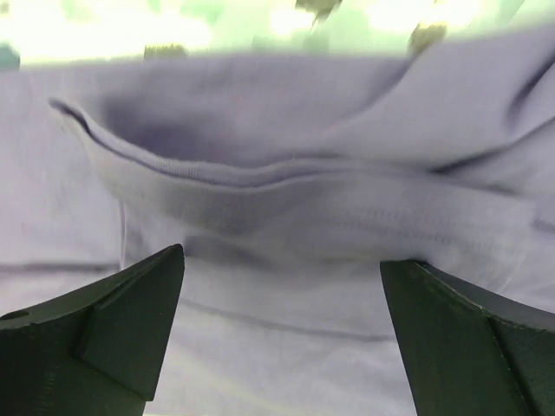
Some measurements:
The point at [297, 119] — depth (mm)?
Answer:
130mm
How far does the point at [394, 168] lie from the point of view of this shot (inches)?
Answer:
5in
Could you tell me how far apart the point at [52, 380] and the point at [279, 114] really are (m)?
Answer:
0.11m
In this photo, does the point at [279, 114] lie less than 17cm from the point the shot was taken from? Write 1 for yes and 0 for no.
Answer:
1
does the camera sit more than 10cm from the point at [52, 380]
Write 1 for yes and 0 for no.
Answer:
0
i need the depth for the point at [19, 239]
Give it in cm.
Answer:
17cm
